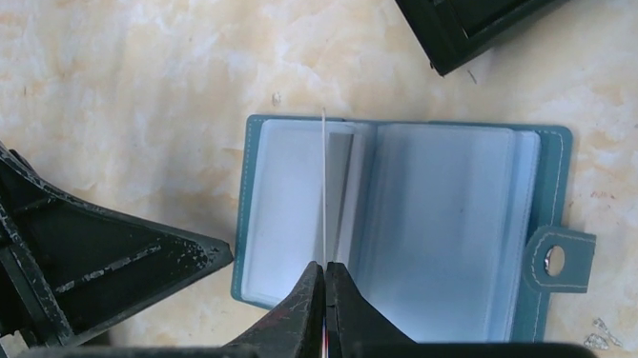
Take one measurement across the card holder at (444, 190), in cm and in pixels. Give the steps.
True span ≈ 17.2 cm
Edge pixels: (237, 224), (593, 238)
Apparent span = √((593 − 237)² + (238 − 224)²) = 356 px
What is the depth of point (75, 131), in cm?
31.3
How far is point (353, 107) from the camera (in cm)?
20.8
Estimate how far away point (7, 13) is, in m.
0.37
